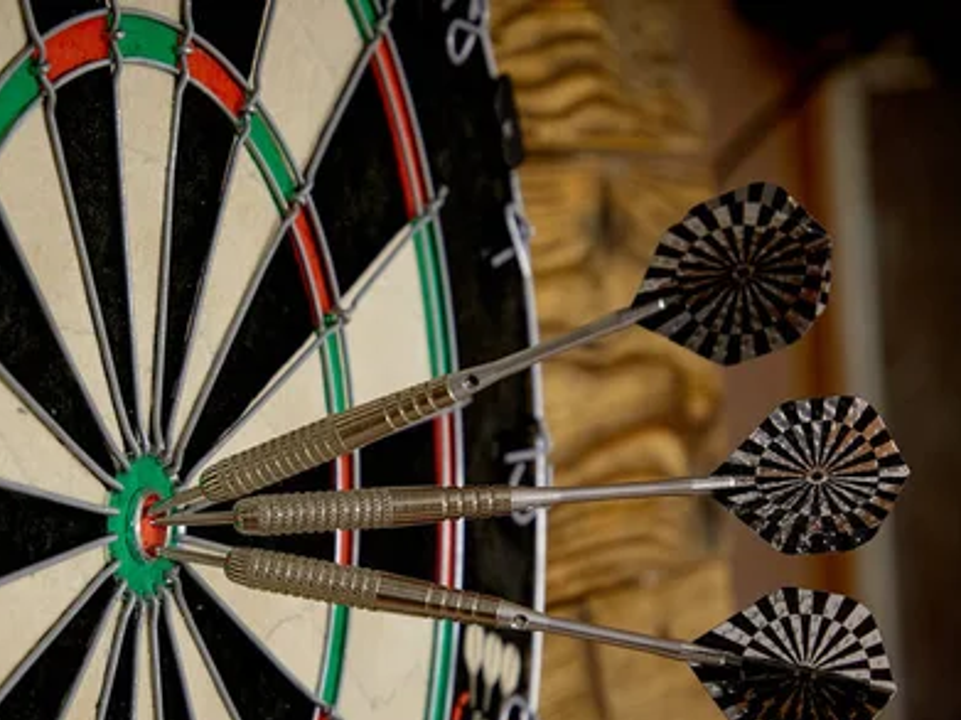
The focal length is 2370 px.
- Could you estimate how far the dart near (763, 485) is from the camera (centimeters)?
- approx. 50.1cm
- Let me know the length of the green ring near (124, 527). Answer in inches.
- approx. 1.2in
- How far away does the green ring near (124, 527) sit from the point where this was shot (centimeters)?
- approx. 50.1cm
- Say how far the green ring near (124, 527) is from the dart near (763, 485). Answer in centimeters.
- approx. 13.5cm
